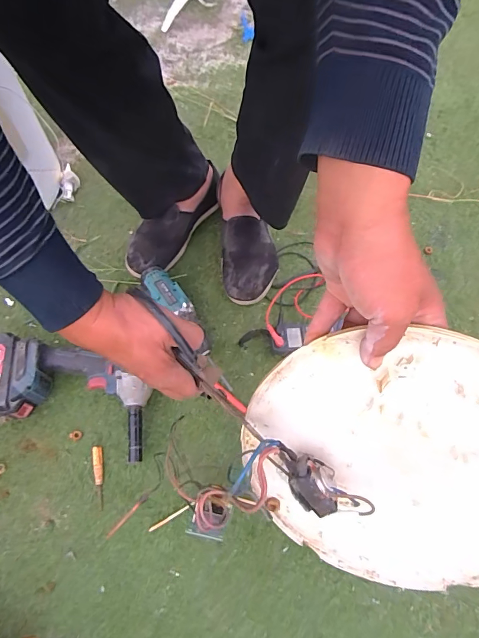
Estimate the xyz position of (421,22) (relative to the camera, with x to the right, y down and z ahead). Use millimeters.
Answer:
(108, -176, 237)

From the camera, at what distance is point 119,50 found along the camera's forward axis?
1.515ft

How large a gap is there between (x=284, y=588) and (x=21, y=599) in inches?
14.04

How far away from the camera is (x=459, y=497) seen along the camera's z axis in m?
0.352

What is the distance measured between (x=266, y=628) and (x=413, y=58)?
2.065 ft

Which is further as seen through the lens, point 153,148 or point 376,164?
point 153,148

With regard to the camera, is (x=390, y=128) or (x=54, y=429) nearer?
(x=390, y=128)

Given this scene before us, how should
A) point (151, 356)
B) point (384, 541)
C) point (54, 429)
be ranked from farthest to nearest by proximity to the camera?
point (54, 429)
point (384, 541)
point (151, 356)

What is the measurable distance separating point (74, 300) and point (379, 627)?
0.543 m

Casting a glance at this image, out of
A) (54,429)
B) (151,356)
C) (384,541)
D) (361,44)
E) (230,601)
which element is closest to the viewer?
(361,44)

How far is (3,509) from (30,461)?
0.072 metres

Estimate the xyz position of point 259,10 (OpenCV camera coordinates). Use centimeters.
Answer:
(2.0, -31.6, 41.0)

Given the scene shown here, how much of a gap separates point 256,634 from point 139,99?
0.709 meters

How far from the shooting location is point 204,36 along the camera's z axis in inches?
46.30

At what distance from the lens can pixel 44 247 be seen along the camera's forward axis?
12.05 inches

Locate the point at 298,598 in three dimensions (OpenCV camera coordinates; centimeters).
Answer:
(7.9, 37.0, 52.9)

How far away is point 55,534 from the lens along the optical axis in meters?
0.579

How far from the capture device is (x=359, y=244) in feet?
0.844

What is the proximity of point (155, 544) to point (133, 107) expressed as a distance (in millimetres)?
591

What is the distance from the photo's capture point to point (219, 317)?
0.710m

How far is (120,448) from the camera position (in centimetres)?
61.3

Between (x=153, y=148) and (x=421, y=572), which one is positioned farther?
(x=153, y=148)

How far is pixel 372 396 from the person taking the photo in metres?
0.339
